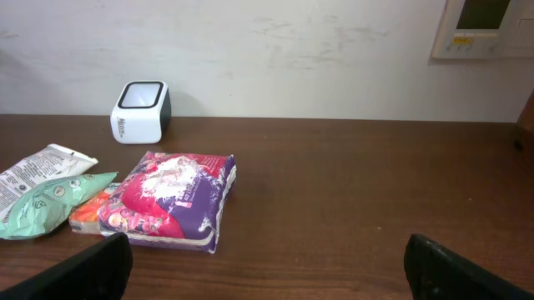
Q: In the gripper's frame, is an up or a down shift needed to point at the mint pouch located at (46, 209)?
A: down
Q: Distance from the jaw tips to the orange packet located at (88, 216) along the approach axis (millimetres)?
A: 176 mm
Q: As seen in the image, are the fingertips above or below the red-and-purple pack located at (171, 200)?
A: below
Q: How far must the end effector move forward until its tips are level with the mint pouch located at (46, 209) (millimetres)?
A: 162 mm
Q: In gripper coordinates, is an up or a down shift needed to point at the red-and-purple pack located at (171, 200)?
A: down
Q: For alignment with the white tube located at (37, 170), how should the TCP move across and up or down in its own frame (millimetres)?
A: 295 mm to the left, 98 mm down
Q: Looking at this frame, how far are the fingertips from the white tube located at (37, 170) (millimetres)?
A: 386 mm
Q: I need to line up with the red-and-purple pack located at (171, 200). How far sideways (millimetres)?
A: 98 mm to the left
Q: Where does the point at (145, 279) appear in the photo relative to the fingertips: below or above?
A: below
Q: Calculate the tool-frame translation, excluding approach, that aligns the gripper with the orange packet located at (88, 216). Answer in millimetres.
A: 204 mm to the left, 128 mm down
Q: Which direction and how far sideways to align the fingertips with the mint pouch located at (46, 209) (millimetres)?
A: 236 mm to the left
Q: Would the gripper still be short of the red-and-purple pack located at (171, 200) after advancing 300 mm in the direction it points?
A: nope
